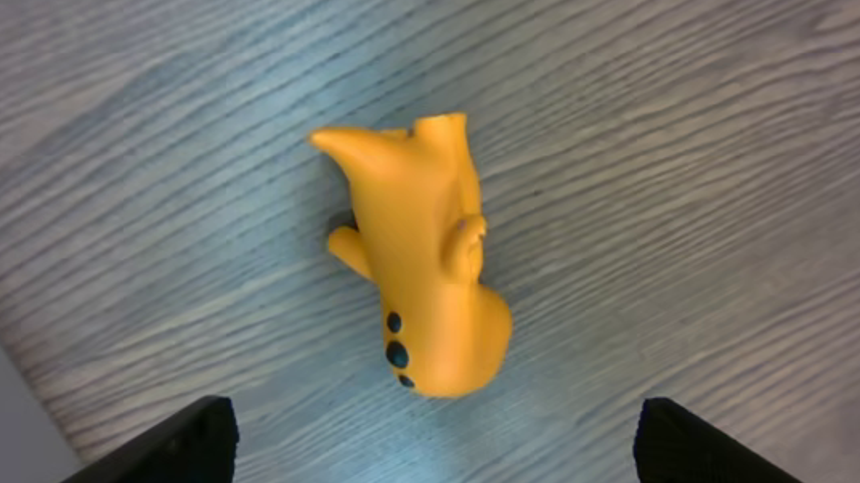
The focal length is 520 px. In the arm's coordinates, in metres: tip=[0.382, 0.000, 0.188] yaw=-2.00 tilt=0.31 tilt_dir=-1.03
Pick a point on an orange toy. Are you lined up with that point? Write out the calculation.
Orange toy: pixel (419, 263)
Spot straight below the gripper: (368, 255)
Offset right in the picture ≈ 0.021 m
Offset up in the picture ≈ 0.000 m
Picture right, in the arm's axes = (cos(yaw), sin(yaw)) = (cos(-2.00), sin(-2.00)) = (-0.416, -0.909)
Picture up, in the arm's axes = (-sin(yaw), cos(yaw)) = (0.909, -0.416)
Move = offset right × picture right + offset up × picture up = 0.021 × (-0.416, -0.909) + 0.000 × (0.909, -0.416) = (-0.009, -0.019) m
Target = tip + move = (0.382, 0.000) + (-0.009, -0.019) = (0.373, -0.019) m
Length of the move = √((-0.009)² + (-0.019)²) = 0.021 m
Lined up (within 0.02 m)? 0.021 ≥ 0.02, so no
